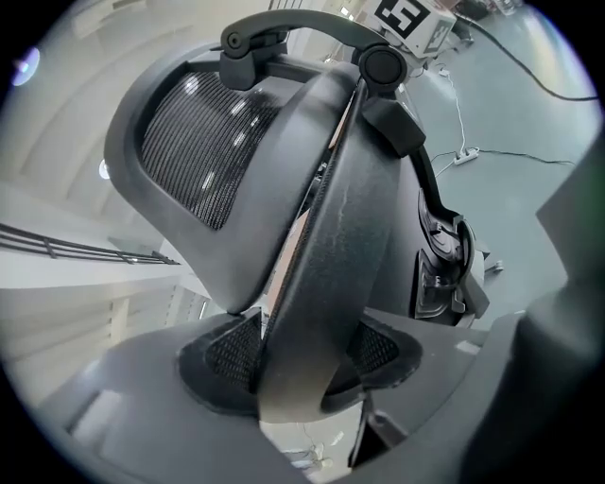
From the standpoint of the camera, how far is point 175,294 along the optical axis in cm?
233.7

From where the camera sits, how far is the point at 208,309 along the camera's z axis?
156.16 inches

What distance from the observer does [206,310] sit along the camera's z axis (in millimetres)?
3926

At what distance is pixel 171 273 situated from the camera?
6.299 feet

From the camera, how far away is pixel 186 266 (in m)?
2.924
